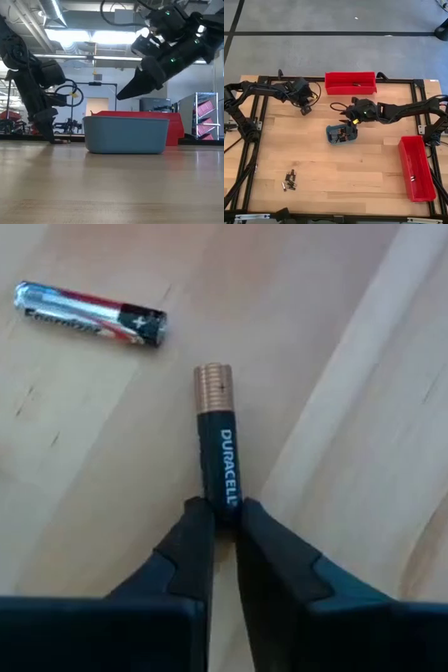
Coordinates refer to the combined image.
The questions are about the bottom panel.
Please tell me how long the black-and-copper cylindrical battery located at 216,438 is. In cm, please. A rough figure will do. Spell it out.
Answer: Four centimetres.
